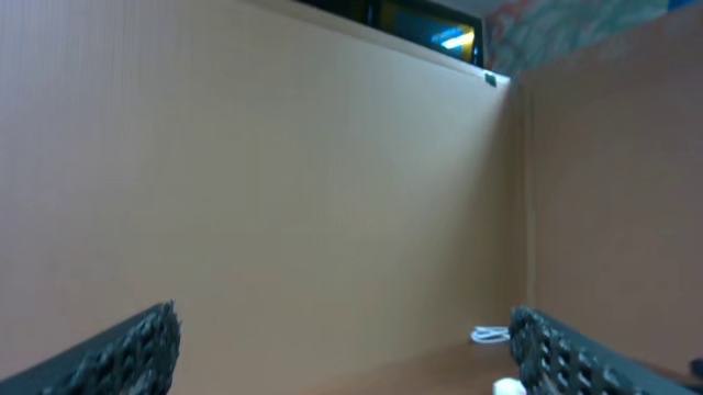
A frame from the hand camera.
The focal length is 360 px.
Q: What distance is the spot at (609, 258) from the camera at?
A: 864 mm
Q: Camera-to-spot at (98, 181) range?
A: 537 mm
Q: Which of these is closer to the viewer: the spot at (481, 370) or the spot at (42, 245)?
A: The spot at (42, 245)
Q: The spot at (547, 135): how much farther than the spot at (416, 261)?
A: 137 mm
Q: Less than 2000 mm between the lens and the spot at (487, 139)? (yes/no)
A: Yes
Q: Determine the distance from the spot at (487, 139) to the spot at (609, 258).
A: 423 mm
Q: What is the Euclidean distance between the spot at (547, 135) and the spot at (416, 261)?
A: 533 mm
